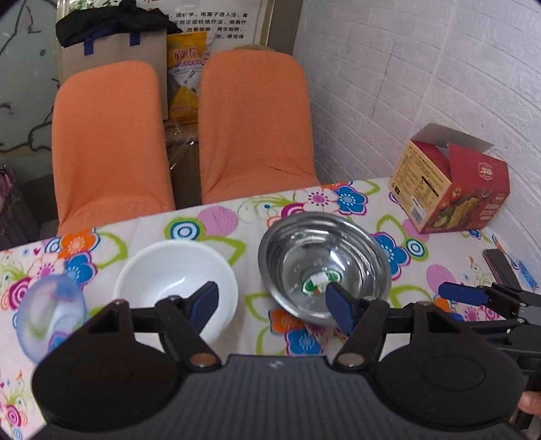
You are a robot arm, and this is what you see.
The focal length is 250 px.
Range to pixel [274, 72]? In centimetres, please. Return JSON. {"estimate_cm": 66.3}
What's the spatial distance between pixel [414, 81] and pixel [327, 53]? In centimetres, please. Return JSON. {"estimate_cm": 42.8}
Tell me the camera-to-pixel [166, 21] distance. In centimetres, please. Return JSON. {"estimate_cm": 58.6}
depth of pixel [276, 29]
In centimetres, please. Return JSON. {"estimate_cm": 89.2}
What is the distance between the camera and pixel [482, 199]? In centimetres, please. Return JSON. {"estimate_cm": 33.2}
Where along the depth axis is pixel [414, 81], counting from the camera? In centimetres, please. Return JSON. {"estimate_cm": 51.4}
